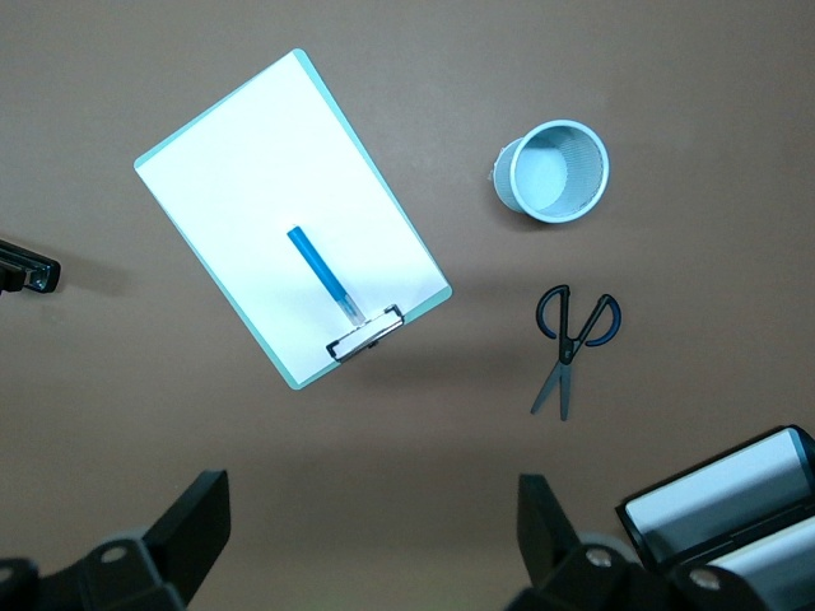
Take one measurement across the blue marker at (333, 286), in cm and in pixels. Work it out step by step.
Physical size ≈ 13.0 cm
Opposite edges: (291, 229), (360, 323)
Size in the image = √((360 - 291)² + (323 - 229)²) = 117 px
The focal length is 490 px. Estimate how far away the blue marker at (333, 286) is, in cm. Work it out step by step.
Depth = focal length · physical size / size in the image = 490 · 13.0 / 117 = 54.4 cm
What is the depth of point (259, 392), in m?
0.58
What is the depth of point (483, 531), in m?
0.62
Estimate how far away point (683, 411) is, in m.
0.59
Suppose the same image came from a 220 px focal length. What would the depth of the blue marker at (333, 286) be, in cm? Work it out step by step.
Depth = focal length · physical size / size in the image = 220 · 13.0 / 117 = 24.4 cm
